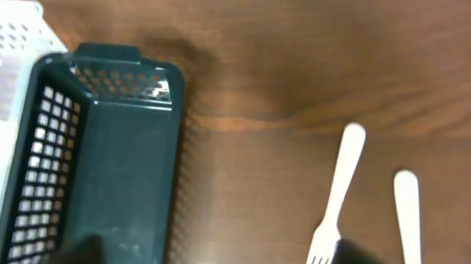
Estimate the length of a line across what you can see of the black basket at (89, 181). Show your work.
Real size ≈ 12.3 cm
Opposite edges: (12, 169), (171, 191)
Apparent size = √((171 − 12)² + (191 − 169)²) = 161 px
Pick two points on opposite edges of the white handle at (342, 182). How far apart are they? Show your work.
Real size ≈ 10.4 cm
Opposite edges: (332, 222), (357, 123)
Apparent size = √((357 − 332)² + (222 − 123)²) = 102 px
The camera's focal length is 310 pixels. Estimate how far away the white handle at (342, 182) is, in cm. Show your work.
Depth = focal length × real size / apparent size = 310 × 10.4 / 102 = 31.6 cm
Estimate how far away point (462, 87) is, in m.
0.325
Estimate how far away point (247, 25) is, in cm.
34.3
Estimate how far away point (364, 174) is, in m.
0.314
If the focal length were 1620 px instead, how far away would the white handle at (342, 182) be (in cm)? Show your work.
Depth = focal length × real size / apparent size = 1620 × 10.4 / 102 = 165.2 cm
